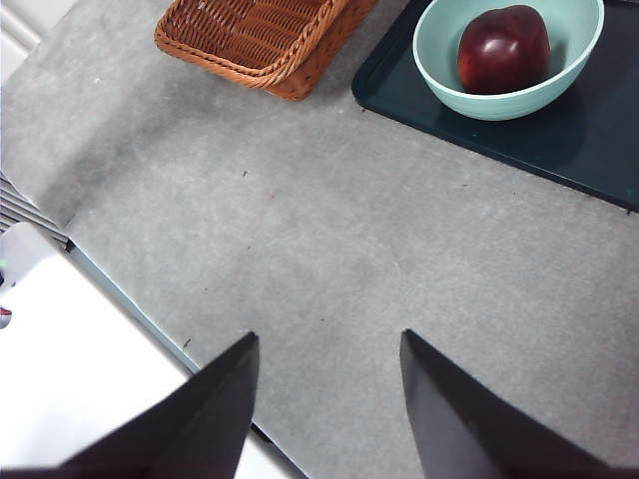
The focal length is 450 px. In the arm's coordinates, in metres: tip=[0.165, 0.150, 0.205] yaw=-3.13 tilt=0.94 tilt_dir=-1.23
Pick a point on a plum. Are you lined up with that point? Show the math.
Plum: pixel (504, 48)
Spot straight below the gripper: (448, 423)
Error right in the picture ~ 0.074 m
Error up in the picture ~ 0.216 m
Picture right, in the arm's axes = (cos(yaw), sin(yaw)) = (cos(-3.13), sin(-3.13)) = (-1.000, -0.012)
Picture up, in the arm's axes = (-sin(yaw), cos(yaw)) = (0.012, -1.000)
Move = error right * picture right + error up * picture up = 0.074 * (-1.000, -0.012) + 0.216 * (0.012, -1.000) = (-0.071, -0.217) m
Target = tip + move = (0.165, 0.150) + (-0.071, -0.217) = (0.094, -0.067) m
Distance to move = sqrt((-0.071)**2 + (-0.217)**2) = 0.228 m
Lined up (within 0.02 m)? 0.228 >= 0.02, so no
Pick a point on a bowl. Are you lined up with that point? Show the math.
Bowl: pixel (499, 100)
Spot straight below the gripper: (448, 423)
Error right in the picture ~ 0.064 m
Error up in the picture ~ 0.179 m
Picture right, in the arm's axes = (cos(yaw), sin(yaw)) = (cos(-3.13), sin(-3.13)) = (-1.000, -0.012)
Picture up, in the arm's axes = (-sin(yaw), cos(yaw)) = (0.012, -1.000)
Move = error right * picture right + error up * picture up = 0.064 * (-1.000, -0.012) + 0.179 * (0.012, -1.000) = (-0.062, -0.180) m
Target = tip + move = (0.165, 0.150) + (-0.062, -0.180) = (0.103, -0.030) m
Distance to move = sqrt((-0.062)**2 + (-0.180)**2) = 0.190 m
Lined up (within 0.02 m)? 0.190 >= 0.02, so no
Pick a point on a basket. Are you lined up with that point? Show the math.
Basket: pixel (265, 41)
Spot straight below the gripper: (448, 423)
Error right in the picture ~ -0.138 m
Error up in the picture ~ 0.371 m
Picture right, in the arm's axes = (cos(yaw), sin(yaw)) = (cos(-3.13), sin(-3.13)) = (-1.000, -0.012)
Picture up, in the arm's axes = (-sin(yaw), cos(yaw)) = (0.012, -1.000)
Move = error right * picture right + error up * picture up = -0.138 * (-1.000, -0.012) + 0.371 * (0.012, -1.000) = (0.142, -0.369) m
Target = tip + move = (0.165, 0.150) + (0.142, -0.369) = (0.307, -0.219) m
Distance to move = sqrt(0.142**2 + (-0.369)**2) = 0.395 m
Lined up (within 0.02 m)? 0.395 >= 0.02, so no
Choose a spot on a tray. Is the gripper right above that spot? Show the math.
Tray: pixel (559, 140)
Spot straight below the gripper: (448, 423)
Error right in the picture ~ 0.099 m
Error up in the picture ~ 0.180 m
Picture right, in the arm's axes = (cos(yaw), sin(yaw)) = (cos(-3.13), sin(-3.13)) = (-1.000, -0.012)
Picture up, in the arm's axes = (-sin(yaw), cos(yaw)) = (0.012, -1.000)
Move = error right * picture right + error up * picture up = 0.099 * (-1.000, -0.012) + 0.180 * (0.012, -1.000) = (-0.097, -0.181) m
Target = tip + move = (0.165, 0.150) + (-0.097, -0.181) = (0.068, -0.031) m
Distance to move = sqrt((-0.097)**2 + (-0.181)**2) = 0.205 m
Lined up (within 0.02 m)? 0.205 >= 0.02, so no
